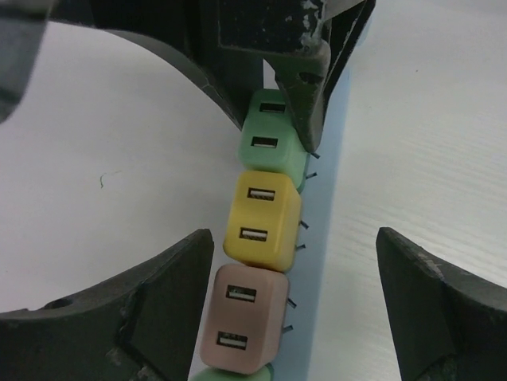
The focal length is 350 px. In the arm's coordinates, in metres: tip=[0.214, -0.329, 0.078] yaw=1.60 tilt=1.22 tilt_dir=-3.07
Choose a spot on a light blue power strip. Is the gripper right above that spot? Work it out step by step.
Light blue power strip: at (315, 231)
Where the gripper would land: (295, 236)
Gap right in the picture ≈ 0.004 m
Gap up in the picture ≈ 0.016 m
Picture right, in the arm's axes = (cos(yaw), sin(yaw)) = (cos(1.60), sin(1.60)) = (-0.029, 1.000)
Picture up, in the arm's axes = (-sin(yaw), cos(yaw)) = (-1.000, -0.029)
Move = gap right × picture right + gap up × picture up = 0.004 × (-0.029, 1.000) + 0.016 × (-1.000, -0.029) = (-0.016, 0.004) m
New position = tip + move = (0.214, -0.329) + (-0.016, 0.004) = (0.198, -0.325) m
Length of the move = √((-0.016)² + 0.004²) = 0.016 m
Lined up (within 0.02 m)? 0.016 < 0.02, so yes
